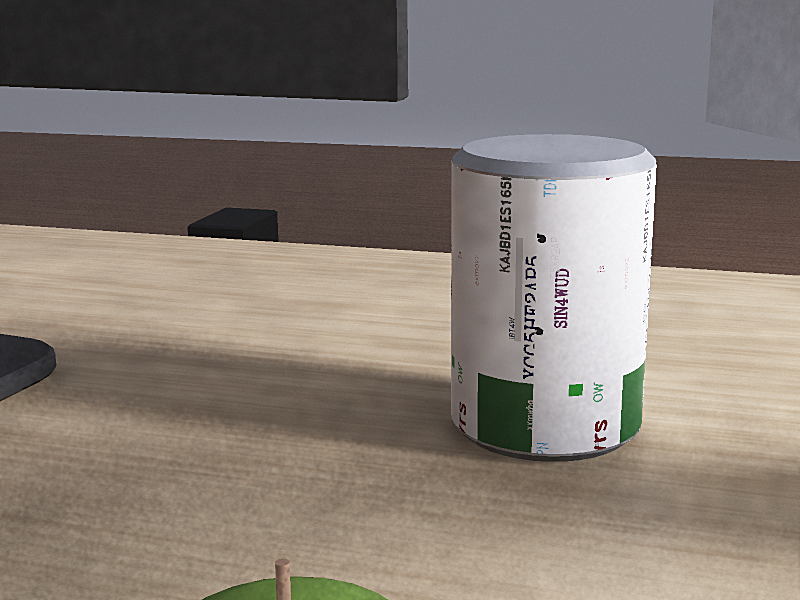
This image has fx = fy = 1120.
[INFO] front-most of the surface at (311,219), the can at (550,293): the can at (550,293)
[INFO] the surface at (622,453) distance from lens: 41.5 cm
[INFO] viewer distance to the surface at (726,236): 328.5 cm
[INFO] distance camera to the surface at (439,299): 60.7 cm
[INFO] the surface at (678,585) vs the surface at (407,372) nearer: the surface at (678,585)
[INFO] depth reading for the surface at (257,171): 439.7 cm
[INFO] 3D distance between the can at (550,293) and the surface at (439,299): 22.3 cm
